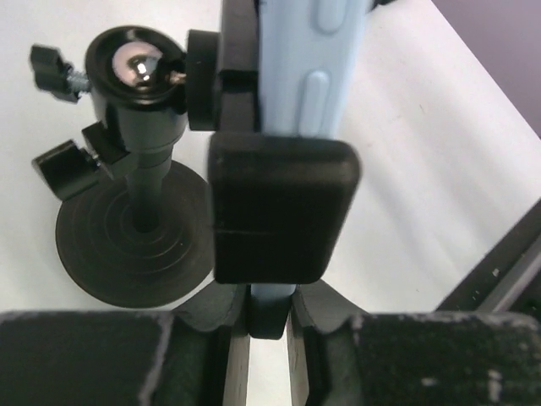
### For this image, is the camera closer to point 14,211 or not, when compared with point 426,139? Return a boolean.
True

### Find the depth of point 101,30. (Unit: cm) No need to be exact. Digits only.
28

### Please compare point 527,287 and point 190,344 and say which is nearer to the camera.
point 190,344

